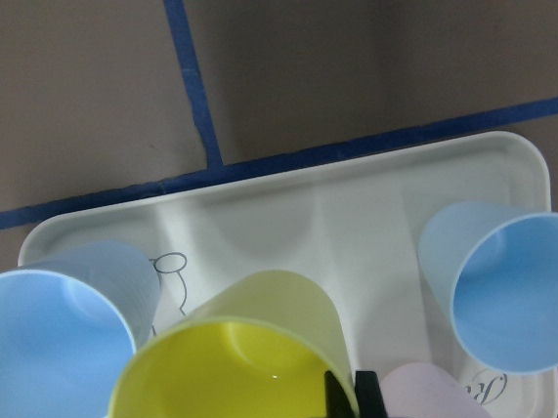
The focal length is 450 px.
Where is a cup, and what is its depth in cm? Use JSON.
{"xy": [522, 278], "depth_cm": 25.5}
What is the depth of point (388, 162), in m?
0.26
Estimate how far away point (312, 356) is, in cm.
21.5
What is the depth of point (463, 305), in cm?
25.9
